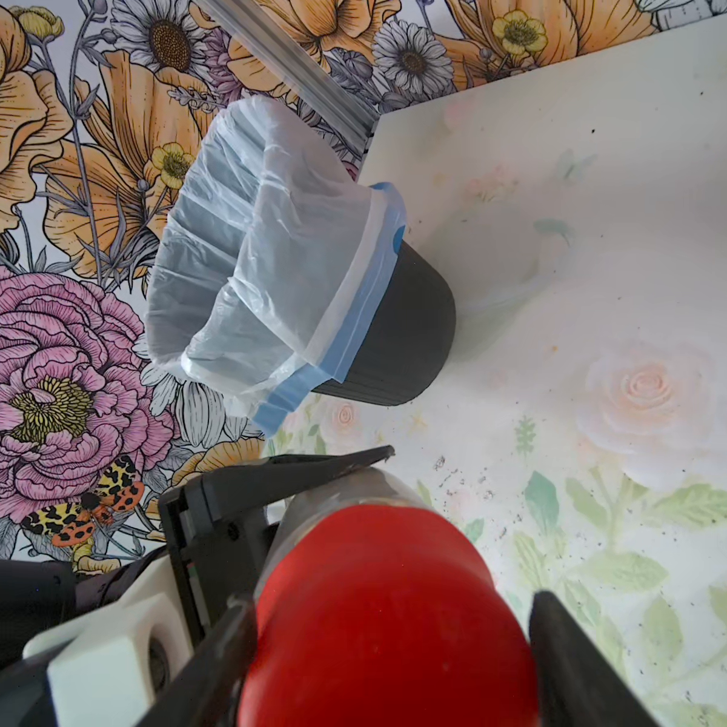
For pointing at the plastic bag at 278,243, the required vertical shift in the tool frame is up.
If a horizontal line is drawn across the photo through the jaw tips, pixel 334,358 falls above it.
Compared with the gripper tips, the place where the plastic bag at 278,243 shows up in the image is higher.
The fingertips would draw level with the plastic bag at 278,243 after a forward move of 225 millimeters.
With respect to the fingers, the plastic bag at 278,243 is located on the left.
